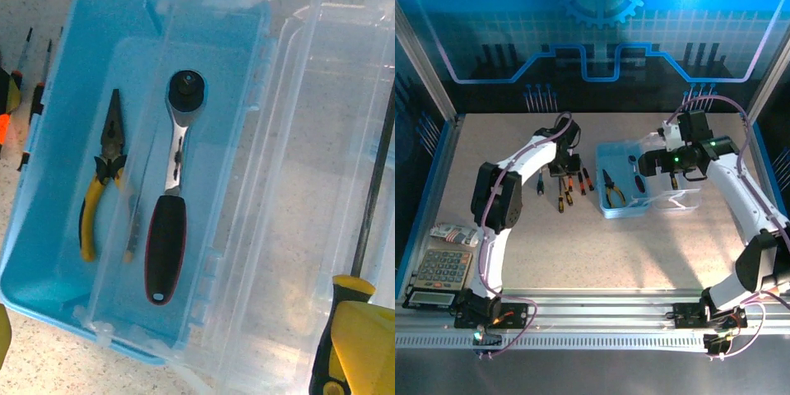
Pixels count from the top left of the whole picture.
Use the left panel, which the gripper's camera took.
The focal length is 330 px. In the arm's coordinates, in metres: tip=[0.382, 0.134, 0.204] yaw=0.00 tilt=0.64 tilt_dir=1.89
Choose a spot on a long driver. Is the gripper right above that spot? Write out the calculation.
Long driver: pixel (379, 155)
Spot straight below the gripper: (212, 278)
Error right in the picture ≈ 0.087 m
Error up in the picture ≈ 0.063 m
Picture right, in the arm's axes = (cos(yaw), sin(yaw)) = (cos(0.00), sin(0.00)) = (1.000, 0.000)
Picture up, in the arm's axes = (-sin(yaw), cos(yaw)) = (0.000, 1.000)
Move = error right · picture right + error up · picture up = 0.087 · (1.000, 0.000) + 0.063 · (0.000, 1.000) = (0.087, 0.063) m
Goal = tip + move = (0.382, 0.134) + (0.087, 0.063) = (0.469, 0.197) m
Distance to move = √(0.087² + 0.063²) = 0.107 m
Lined up (within 0.02 m)? 0.107 ≥ 0.02, so no
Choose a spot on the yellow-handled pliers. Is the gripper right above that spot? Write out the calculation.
Yellow-handled pliers: pixel (101, 187)
Spot straight below the gripper: (212, 278)
Error right in the picture ≈ -0.104 m
Error up in the picture ≈ 0.076 m
Picture right, in the arm's axes = (cos(yaw), sin(yaw)) = (cos(0.00), sin(0.00)) = (1.000, 0.000)
Picture up, in the arm's axes = (-sin(yaw), cos(yaw)) = (0.000, 1.000)
Move = error right · picture right + error up · picture up = -0.104 · (1.000, 0.000) + 0.076 · (0.000, 1.000) = (-0.104, 0.076) m
Goal = tip + move = (0.382, 0.134) + (-0.104, 0.076) = (0.278, 0.210) m
Distance to move = √((-0.104)² + 0.076²) = 0.129 m
Lined up (within 0.02 m)? 0.129 ≥ 0.02, so no
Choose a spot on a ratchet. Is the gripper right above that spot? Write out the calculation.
Ratchet: pixel (168, 221)
Spot straight below the gripper: (212, 278)
Error right in the picture ≈ -0.024 m
Error up in the picture ≈ 0.036 m
Picture right, in the arm's axes = (cos(yaw), sin(yaw)) = (cos(0.00), sin(0.00)) = (1.000, 0.000)
Picture up, in the arm's axes = (-sin(yaw), cos(yaw)) = (0.000, 1.000)
Move = error right · picture right + error up · picture up = -0.024 · (1.000, 0.000) + 0.036 · (0.000, 1.000) = (-0.024, 0.036) m
Goal = tip + move = (0.382, 0.134) + (-0.024, 0.036) = (0.358, 0.170) m
Distance to move = √((-0.024)² + 0.036²) = 0.043 m
Lined up (within 0.02 m)? 0.043 ≥ 0.02, so no
